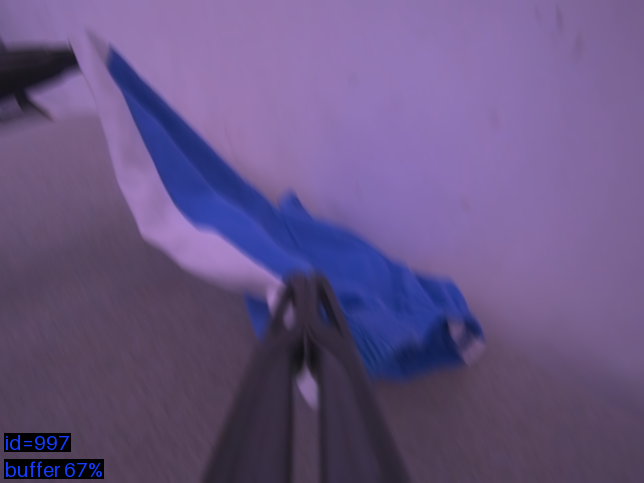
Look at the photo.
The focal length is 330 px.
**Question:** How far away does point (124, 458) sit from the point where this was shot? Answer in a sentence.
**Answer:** That's 194 mm.

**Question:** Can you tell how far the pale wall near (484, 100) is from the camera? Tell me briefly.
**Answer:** 247 mm.

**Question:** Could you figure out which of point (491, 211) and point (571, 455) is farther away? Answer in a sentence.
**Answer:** Point (491, 211) is more distant.

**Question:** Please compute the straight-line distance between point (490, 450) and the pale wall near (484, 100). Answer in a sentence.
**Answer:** It comes to 248 mm.

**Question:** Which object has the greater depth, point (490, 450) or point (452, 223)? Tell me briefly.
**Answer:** point (452, 223)

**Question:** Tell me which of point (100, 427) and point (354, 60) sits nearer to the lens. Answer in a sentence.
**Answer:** Point (100, 427) sits closer.

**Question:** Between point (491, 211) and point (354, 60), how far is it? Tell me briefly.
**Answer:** Approximately 183 mm.

